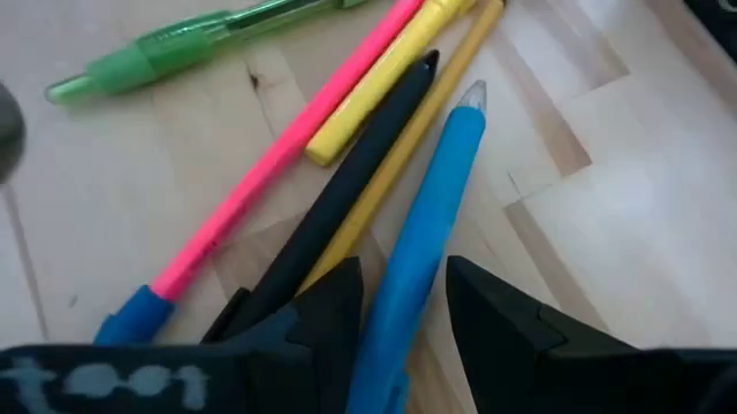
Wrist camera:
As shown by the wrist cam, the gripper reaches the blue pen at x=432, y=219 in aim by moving up.
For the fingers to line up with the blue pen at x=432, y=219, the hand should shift 0.8 cm to the right.
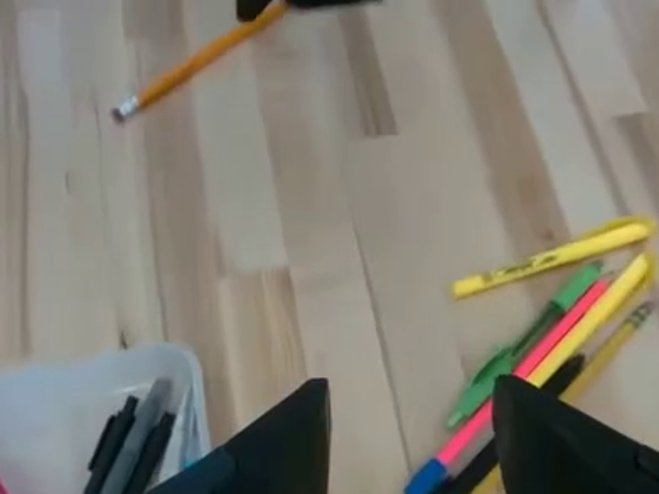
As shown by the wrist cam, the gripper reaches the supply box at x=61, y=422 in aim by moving down.
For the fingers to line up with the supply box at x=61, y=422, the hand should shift 17.7 cm to the left.
